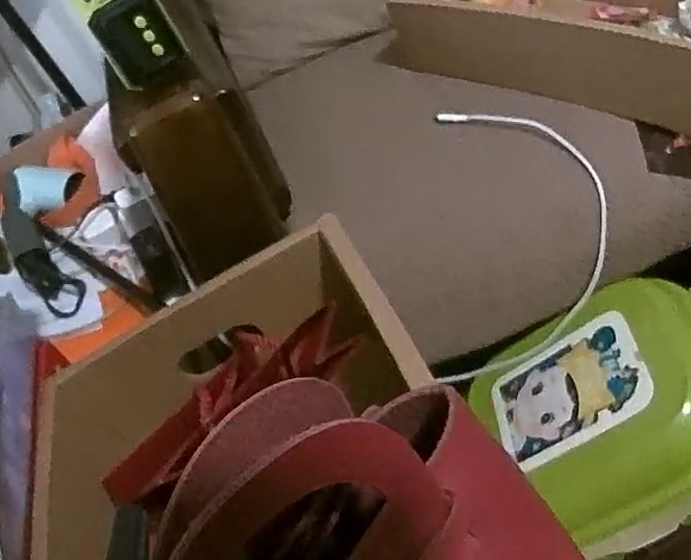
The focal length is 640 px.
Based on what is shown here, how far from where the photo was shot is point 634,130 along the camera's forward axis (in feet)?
1.758

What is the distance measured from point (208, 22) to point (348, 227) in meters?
0.405

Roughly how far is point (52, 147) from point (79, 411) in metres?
0.482

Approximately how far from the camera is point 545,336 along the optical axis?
56.1 cm

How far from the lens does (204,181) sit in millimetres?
473

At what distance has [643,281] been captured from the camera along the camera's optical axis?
1.768 feet

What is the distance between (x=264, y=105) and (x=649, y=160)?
1.432 feet

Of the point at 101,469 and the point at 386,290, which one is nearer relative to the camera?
the point at 101,469

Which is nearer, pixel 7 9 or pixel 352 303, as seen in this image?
pixel 352 303

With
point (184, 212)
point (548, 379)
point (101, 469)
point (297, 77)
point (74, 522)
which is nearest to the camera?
point (74, 522)

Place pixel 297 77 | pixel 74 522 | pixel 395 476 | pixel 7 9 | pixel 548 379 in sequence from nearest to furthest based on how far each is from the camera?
pixel 395 476
pixel 74 522
pixel 548 379
pixel 297 77
pixel 7 9

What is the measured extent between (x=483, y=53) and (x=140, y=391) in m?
0.450

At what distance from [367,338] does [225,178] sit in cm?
18.3

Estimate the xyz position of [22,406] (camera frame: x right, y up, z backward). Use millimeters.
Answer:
(-214, -83, -384)

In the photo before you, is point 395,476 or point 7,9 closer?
point 395,476

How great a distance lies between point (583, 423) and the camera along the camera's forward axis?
1.610 ft

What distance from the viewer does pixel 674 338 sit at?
483mm

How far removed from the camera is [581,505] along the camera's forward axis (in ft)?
1.545

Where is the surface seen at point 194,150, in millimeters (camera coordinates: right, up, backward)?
(-107, 96, -456)

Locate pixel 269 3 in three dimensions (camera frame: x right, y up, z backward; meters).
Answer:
(-0.077, 0.344, -0.744)

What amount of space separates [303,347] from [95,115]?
0.613 m

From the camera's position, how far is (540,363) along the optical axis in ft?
1.811

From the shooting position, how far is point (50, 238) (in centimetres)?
69.0
